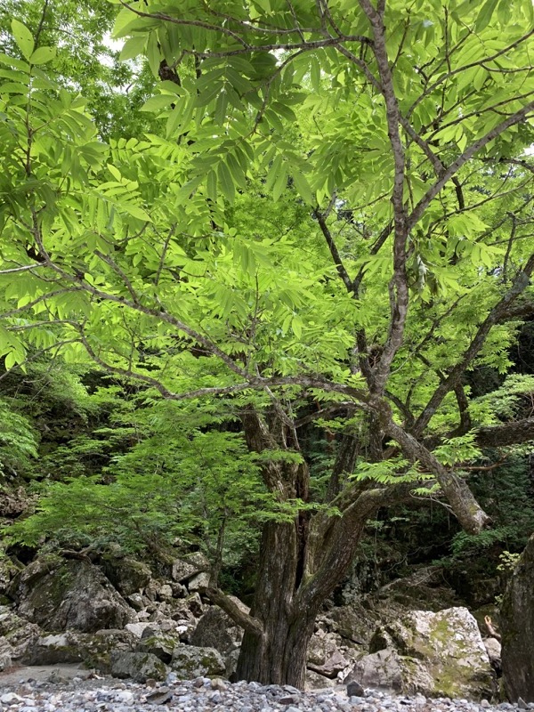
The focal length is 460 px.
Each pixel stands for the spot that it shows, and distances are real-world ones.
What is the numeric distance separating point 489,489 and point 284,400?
340 inches

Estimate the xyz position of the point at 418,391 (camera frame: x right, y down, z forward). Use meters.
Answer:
(2.17, 0.50, 6.64)

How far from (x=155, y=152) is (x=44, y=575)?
33.5ft

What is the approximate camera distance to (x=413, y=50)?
5.68ft

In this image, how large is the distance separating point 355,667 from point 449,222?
19.7 ft

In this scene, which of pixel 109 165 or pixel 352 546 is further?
pixel 352 546

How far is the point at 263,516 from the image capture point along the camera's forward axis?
5.87m

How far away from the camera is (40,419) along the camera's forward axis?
13.7 m

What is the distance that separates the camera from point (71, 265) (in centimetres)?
249

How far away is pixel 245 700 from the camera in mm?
4230

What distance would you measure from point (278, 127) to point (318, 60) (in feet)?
0.85

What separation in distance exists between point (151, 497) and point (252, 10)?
5655mm

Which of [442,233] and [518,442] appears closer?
[442,233]

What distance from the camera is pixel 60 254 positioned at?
243 cm

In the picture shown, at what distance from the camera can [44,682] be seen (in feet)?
20.5

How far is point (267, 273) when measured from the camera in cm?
272

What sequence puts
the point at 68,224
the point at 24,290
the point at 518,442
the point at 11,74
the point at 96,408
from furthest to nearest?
the point at 96,408, the point at 518,442, the point at 24,290, the point at 68,224, the point at 11,74

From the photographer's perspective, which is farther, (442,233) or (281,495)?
(281,495)

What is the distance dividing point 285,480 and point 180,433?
1.94 meters

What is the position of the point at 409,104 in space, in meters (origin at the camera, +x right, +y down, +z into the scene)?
(0.62, -1.09, 2.01)

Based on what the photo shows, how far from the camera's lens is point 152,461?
6.38 metres

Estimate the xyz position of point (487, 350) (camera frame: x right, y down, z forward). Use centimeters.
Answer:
(291, -8, 614)

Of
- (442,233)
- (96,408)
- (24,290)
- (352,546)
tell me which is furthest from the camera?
(96,408)
